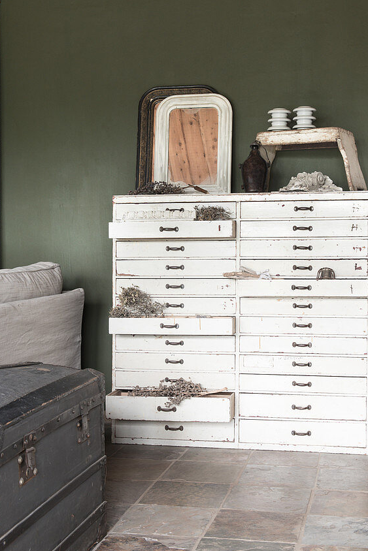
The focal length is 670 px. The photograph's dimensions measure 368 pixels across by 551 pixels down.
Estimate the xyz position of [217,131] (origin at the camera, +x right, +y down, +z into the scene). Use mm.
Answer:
(220, -950, 4426)

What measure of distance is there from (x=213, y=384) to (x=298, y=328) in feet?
1.94

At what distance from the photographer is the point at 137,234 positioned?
3972 millimetres

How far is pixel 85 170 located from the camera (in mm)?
4738

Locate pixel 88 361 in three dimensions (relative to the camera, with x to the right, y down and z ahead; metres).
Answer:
(-0.67, 0.60, 4.74)

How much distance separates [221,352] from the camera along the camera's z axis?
392cm

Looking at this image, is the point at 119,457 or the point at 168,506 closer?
the point at 168,506

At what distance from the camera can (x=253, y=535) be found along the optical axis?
8.85ft

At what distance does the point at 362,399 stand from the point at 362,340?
33cm

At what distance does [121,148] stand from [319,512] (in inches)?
109

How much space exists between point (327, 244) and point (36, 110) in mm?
2330

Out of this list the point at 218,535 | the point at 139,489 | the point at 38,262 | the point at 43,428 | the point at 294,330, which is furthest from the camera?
the point at 38,262

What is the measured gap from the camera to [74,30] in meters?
4.72

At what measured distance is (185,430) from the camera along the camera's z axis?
3.94m

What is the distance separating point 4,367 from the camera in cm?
236

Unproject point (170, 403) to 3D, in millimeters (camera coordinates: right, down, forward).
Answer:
(-78, 734, 3863)

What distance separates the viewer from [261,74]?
14.6ft

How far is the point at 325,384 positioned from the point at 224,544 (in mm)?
1417

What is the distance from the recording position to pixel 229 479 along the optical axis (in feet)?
11.1

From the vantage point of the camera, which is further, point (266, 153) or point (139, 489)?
point (266, 153)

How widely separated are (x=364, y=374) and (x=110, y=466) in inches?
58.2

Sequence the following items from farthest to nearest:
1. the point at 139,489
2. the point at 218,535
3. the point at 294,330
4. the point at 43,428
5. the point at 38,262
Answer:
the point at 38,262 → the point at 294,330 → the point at 139,489 → the point at 218,535 → the point at 43,428

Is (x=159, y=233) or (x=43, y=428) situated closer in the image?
(x=43, y=428)
